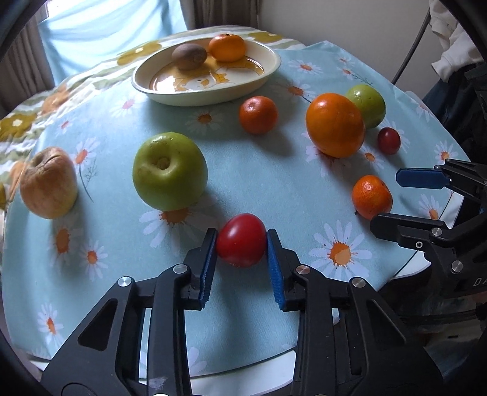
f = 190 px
The estimated width of the glossy red tomato is 0.030 meters.
